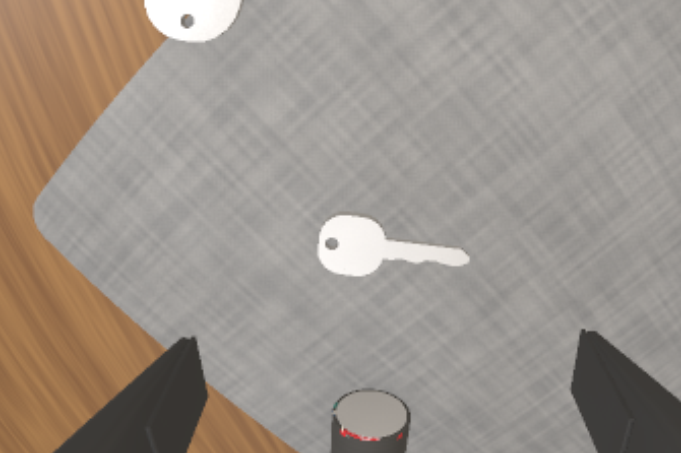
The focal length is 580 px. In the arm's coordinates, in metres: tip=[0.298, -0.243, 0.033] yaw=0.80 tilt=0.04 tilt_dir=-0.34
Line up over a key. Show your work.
Key: pixel (373, 246)
Going straight down, the gripper lands at: (383, 254)
Error right in the image: about -0.004 m
Error up in the image: about 0.003 m
Image right, in the arm's axes = (cos(yaw), sin(yaw)) = (cos(0.80), sin(0.80)) = (0.697, 0.717)
Image up, in the arm's axes = (-sin(yaw), cos(yaw)) = (-0.717, 0.697)
Move = error right * image right + error up * image up = -0.004 * (0.697, 0.717) + 0.003 * (-0.717, 0.697) = (-0.005, -0.001) m
Goal = tip + move = (0.298, -0.243) + (-0.005, -0.001) = (0.293, -0.244) m
Length of the move = sqrt((-0.005)^2 + (-0.001)^2) = 0.005 m
Lined up before moving (within 0.02 m)? 0.005 < 0.02, so yes
